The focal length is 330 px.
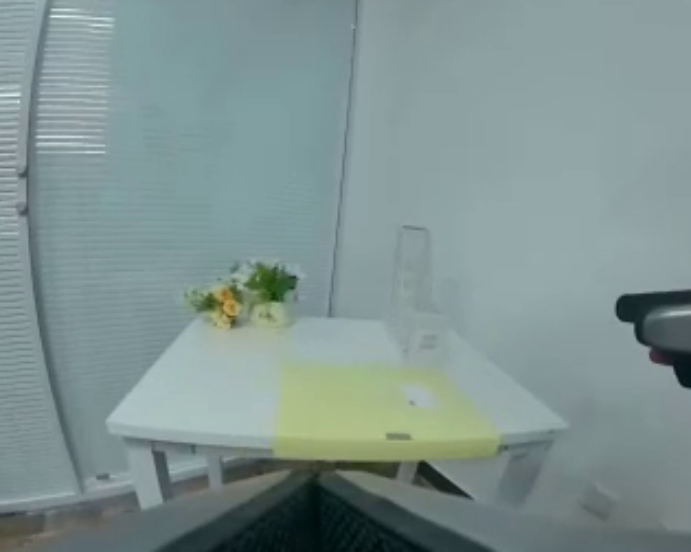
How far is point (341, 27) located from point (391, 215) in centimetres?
84.0

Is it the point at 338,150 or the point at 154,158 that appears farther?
the point at 338,150

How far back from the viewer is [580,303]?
0.885 meters

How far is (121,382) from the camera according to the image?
3.143ft

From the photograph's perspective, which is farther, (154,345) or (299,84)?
(299,84)

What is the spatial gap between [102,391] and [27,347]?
29.2 cm

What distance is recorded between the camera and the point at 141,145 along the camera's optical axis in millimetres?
909

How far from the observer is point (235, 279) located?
0.872 metres

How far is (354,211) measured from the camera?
1.390 m

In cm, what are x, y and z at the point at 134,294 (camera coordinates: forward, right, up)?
(96.0, -68.7, -4.9)

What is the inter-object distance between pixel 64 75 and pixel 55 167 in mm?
288

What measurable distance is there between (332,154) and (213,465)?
128.5 centimetres

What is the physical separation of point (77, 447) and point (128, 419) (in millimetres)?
869

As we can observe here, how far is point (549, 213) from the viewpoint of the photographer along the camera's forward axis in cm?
96.9

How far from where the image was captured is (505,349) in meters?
1.070

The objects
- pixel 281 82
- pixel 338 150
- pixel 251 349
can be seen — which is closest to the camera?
pixel 251 349

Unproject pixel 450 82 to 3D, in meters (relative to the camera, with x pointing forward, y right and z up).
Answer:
(1.259, 0.434, 0.796)

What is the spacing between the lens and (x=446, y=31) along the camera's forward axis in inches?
49.42

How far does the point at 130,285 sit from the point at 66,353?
1.038 ft

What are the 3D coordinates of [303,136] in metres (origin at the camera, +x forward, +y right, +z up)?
(1.231, -0.153, 0.537)

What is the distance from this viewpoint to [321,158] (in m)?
1.290

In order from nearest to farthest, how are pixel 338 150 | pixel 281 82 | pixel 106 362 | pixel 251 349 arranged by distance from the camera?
pixel 251 349 < pixel 106 362 < pixel 281 82 < pixel 338 150

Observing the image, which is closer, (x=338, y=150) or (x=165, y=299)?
(x=165, y=299)
